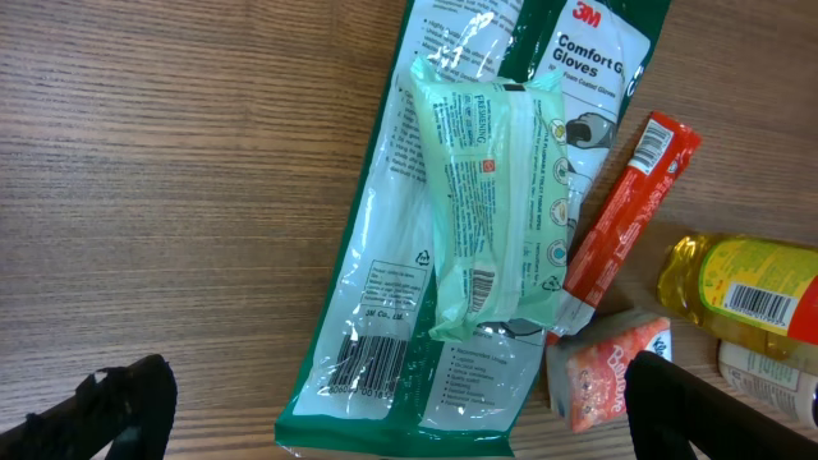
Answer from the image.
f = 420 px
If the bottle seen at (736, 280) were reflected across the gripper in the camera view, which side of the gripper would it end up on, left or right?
left
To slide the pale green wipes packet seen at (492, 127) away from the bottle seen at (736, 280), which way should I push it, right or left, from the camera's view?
left
